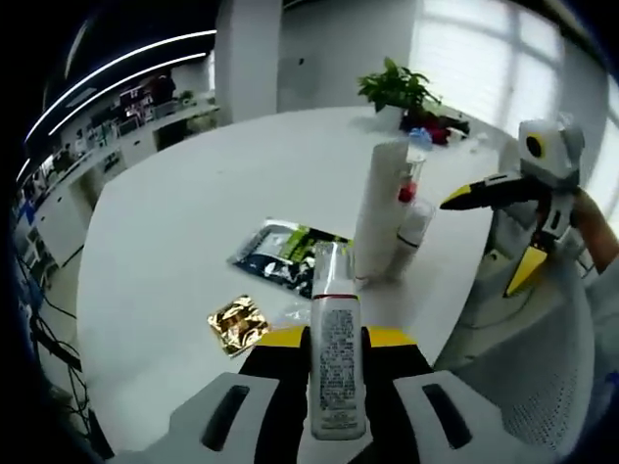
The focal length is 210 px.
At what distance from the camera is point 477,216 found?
0.380 metres

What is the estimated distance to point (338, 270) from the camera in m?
0.126

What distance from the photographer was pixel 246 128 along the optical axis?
83.9cm

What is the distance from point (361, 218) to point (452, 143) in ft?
3.689

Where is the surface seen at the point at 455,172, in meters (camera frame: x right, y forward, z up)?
(0.492, 0.559, 0.209)

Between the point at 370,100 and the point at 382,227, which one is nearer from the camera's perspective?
the point at 382,227

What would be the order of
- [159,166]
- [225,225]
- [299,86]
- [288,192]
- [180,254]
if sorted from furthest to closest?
[299,86] → [159,166] → [288,192] → [225,225] → [180,254]

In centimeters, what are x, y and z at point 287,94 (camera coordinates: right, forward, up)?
(-39.4, 274.0, 215.7)

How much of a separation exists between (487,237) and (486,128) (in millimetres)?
1921

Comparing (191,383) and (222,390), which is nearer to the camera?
(222,390)

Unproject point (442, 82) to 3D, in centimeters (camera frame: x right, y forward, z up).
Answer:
(135.5, 144.0, 162.8)

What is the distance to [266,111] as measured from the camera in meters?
2.546

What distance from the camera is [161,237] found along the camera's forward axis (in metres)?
0.330

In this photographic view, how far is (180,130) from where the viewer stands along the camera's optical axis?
2.192 meters

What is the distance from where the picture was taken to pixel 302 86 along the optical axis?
253.0cm

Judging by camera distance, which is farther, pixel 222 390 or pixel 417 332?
pixel 417 332

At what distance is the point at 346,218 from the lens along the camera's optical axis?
36.2cm

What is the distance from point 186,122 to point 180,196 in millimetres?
2693

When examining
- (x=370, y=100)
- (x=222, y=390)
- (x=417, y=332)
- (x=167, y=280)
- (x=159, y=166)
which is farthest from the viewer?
(x=370, y=100)

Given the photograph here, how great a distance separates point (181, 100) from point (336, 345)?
5127 mm

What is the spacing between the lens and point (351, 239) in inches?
12.80

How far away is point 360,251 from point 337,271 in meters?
0.087

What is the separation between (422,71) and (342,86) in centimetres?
107.2
